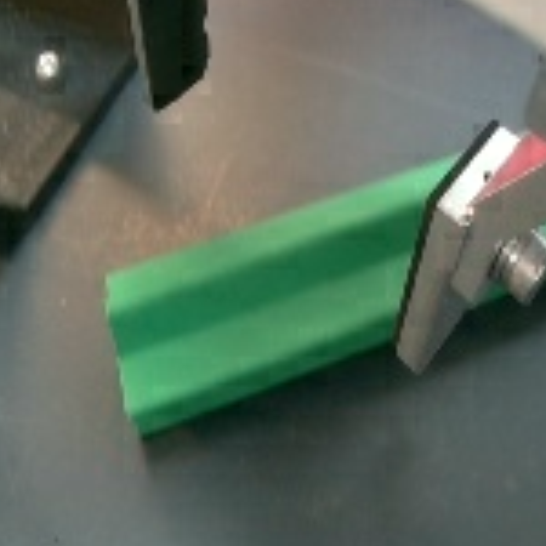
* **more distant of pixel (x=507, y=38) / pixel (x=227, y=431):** Pixel (x=507, y=38).
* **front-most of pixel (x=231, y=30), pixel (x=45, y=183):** Pixel (x=45, y=183).
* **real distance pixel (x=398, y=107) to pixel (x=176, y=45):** 3.6 in.
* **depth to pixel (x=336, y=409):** 6.3 in.
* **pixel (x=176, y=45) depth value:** 6.7 in.
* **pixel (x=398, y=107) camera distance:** 8.6 in.
